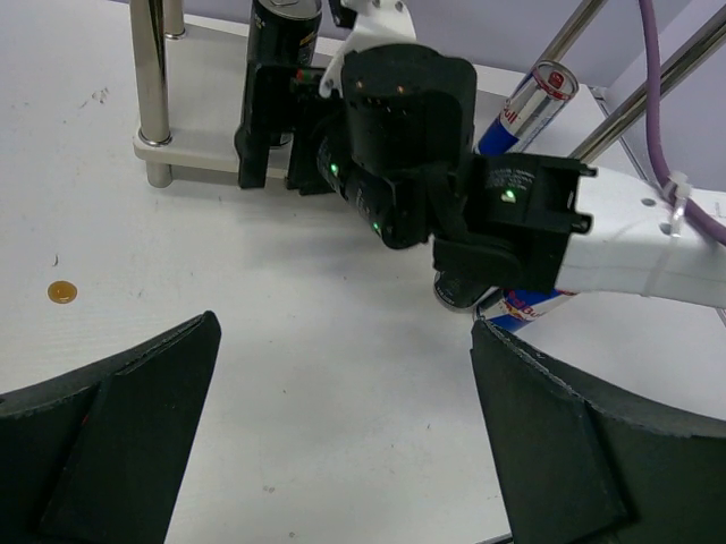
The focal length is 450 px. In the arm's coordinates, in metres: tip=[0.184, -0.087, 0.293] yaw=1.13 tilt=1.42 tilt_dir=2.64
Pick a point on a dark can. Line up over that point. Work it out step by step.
Dark can: at (459, 292)
Where the gripper would land: (242, 450)
Gap right in the image ≈ 0.208 m
Gap up in the image ≈ 0.173 m
Image right, in the arm's axes = (cos(yaw), sin(yaw)) = (cos(1.13), sin(1.13)) = (0.427, 0.904)
Image up, in the arm's axes = (-sin(yaw), cos(yaw)) = (-0.904, 0.427)
Move = gap right × image right + gap up × image up = 0.208 × (0.427, 0.904) + 0.173 × (-0.904, 0.427) = (-0.068, 0.262) m
New position = tip + move = (0.184, -0.087) + (-0.068, 0.262) = (0.116, 0.175) m
Length of the move = √((-0.068)² + 0.262²) = 0.271 m
Lined up before moving (within 0.02 m)? 0.271 ≥ 0.02, so no
